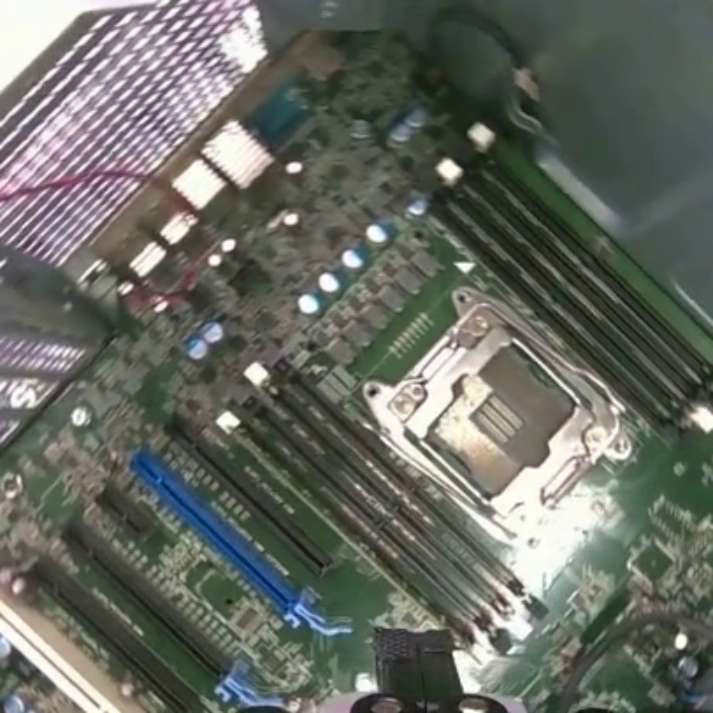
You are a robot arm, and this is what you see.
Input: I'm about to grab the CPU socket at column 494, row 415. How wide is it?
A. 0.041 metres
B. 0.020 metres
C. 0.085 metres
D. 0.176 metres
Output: C.
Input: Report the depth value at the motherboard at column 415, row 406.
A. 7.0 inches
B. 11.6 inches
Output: B.
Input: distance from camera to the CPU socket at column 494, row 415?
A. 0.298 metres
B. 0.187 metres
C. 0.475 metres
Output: A.
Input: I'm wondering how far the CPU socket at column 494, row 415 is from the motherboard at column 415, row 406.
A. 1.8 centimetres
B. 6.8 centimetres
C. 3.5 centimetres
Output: C.
